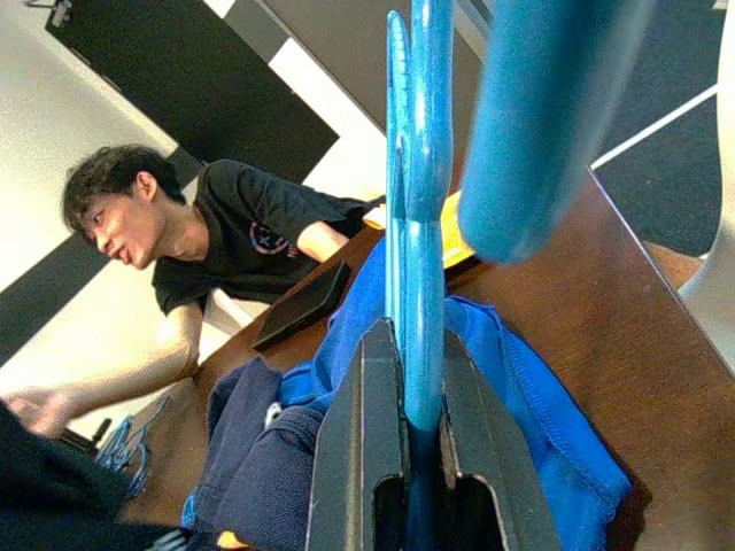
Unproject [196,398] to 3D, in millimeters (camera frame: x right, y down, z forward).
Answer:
(-269, 218, 769)

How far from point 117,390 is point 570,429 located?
2.400 feet

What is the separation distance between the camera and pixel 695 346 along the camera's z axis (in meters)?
0.185

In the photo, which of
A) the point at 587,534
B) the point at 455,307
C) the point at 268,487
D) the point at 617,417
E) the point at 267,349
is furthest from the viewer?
the point at 267,349

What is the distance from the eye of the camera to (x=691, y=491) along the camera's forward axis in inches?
6.06

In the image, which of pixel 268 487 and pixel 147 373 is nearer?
pixel 268 487

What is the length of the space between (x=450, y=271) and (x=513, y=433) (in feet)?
0.995

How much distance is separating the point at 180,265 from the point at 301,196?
0.312 m

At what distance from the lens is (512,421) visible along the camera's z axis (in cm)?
7.3

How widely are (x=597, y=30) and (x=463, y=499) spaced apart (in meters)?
0.068

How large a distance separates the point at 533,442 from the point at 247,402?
0.709ft

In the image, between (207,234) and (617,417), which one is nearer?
(617,417)

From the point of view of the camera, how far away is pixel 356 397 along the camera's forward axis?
76mm

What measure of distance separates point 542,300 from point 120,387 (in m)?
0.698

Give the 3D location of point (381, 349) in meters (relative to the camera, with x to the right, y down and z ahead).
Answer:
(0.004, 0.015, 0.084)

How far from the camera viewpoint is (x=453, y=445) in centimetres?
6.7

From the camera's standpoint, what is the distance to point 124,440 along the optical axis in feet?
3.034

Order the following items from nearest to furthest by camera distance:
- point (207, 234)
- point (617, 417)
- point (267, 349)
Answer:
point (617, 417)
point (267, 349)
point (207, 234)

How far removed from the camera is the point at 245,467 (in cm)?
24.2

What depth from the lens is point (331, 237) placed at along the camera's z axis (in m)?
0.865

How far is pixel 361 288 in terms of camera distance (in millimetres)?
302

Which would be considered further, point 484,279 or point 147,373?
point 147,373

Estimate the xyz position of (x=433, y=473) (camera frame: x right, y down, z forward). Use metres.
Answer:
(0.011, 0.032, 0.071)
